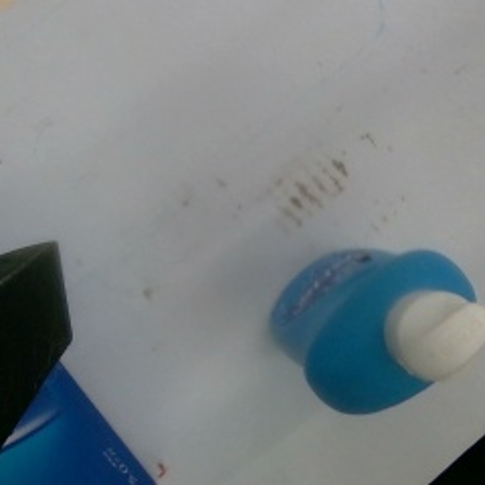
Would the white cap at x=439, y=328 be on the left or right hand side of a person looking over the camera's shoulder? right
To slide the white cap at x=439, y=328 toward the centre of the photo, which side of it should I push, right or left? right
